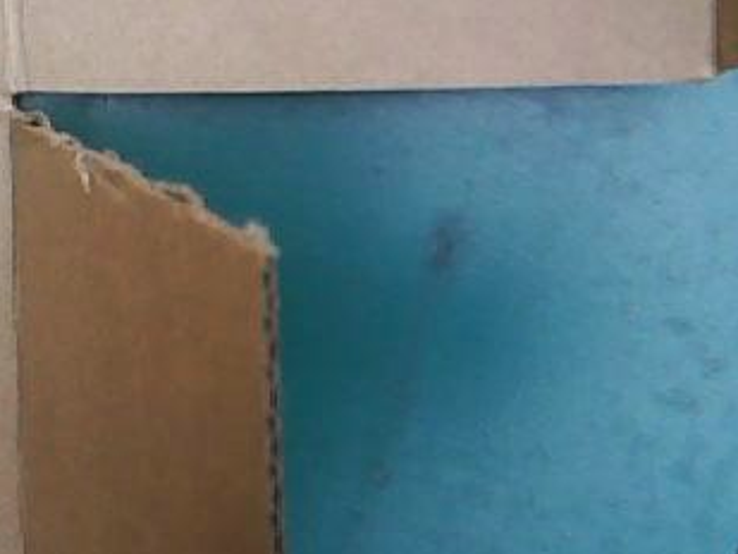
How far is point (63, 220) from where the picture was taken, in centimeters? About 16.1cm.
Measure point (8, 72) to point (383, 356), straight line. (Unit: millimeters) About 72mm.
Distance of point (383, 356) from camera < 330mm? Yes.
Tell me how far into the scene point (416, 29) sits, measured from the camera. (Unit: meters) About 0.179m.
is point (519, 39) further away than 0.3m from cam No.
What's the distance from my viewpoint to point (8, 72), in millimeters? About 176mm.
